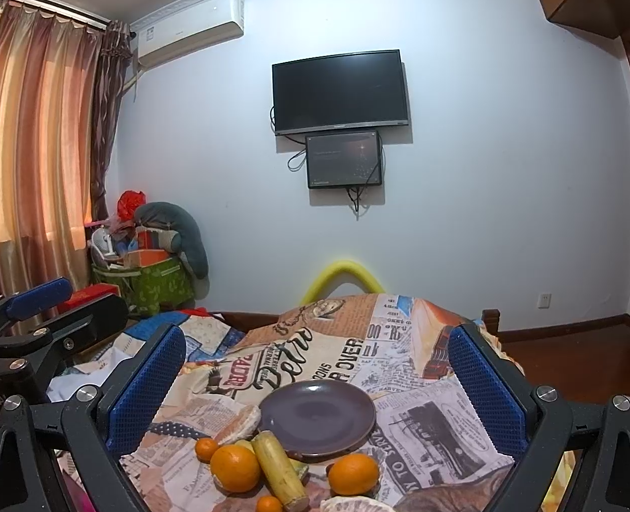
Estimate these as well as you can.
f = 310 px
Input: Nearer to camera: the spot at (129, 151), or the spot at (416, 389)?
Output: The spot at (416, 389)
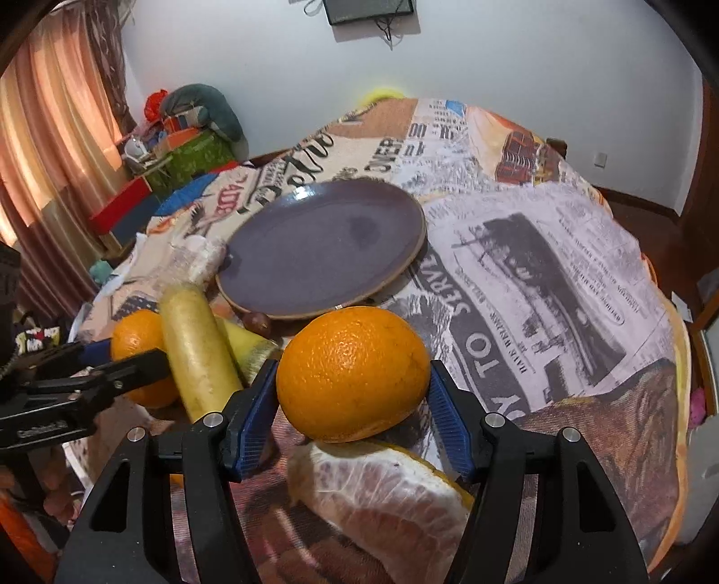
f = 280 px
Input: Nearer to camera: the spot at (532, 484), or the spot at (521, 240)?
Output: The spot at (532, 484)
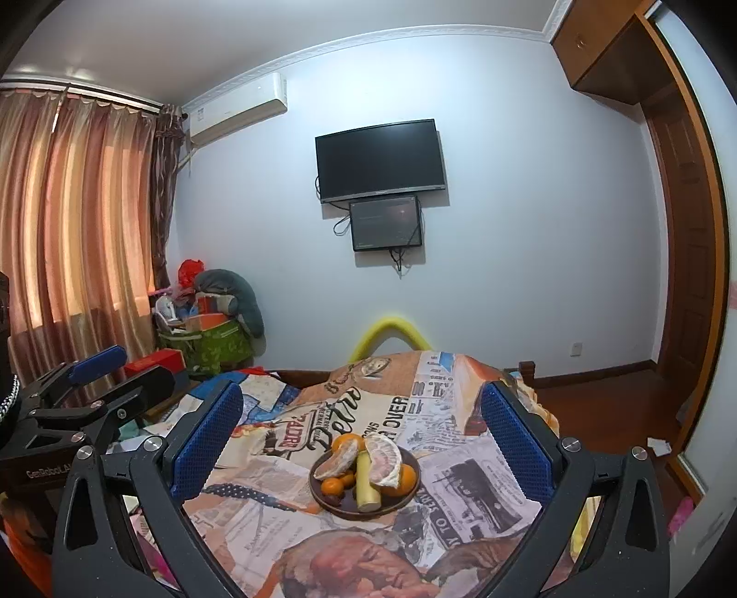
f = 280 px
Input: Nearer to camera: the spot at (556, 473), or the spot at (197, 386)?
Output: The spot at (556, 473)
